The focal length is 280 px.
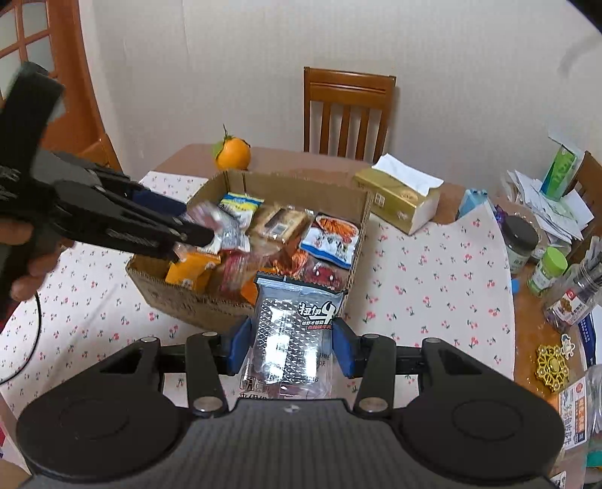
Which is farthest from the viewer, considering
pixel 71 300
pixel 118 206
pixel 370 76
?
pixel 370 76

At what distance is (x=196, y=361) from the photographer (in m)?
0.077

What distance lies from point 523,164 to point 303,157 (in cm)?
110.0

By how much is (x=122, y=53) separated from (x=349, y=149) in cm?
153.3

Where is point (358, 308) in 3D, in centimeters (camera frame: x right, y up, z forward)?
(8.4, -6.3, 34.2)

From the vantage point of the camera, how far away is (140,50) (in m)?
1.122

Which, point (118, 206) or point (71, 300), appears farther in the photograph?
point (71, 300)

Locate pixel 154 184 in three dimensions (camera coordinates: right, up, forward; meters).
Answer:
(-0.314, 0.168, 0.572)

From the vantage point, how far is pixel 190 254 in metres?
0.336

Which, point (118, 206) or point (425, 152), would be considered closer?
point (118, 206)

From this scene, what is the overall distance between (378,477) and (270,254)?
32.9cm

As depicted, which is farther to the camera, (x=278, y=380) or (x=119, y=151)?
(x=119, y=151)

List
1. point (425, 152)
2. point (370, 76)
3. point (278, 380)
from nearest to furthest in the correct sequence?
point (278, 380), point (370, 76), point (425, 152)

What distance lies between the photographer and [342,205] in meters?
0.429

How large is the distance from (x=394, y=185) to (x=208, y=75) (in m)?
1.257

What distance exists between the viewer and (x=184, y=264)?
32.9 cm

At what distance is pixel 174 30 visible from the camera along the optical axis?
1005 millimetres

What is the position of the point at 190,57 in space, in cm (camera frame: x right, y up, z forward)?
(-52.1, 104.5, 111.4)

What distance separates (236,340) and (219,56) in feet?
4.755

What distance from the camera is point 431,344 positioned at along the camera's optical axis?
0.286 ft

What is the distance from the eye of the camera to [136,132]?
1.604 m

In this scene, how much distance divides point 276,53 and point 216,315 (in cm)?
121.6

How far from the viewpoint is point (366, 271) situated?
0.384 m
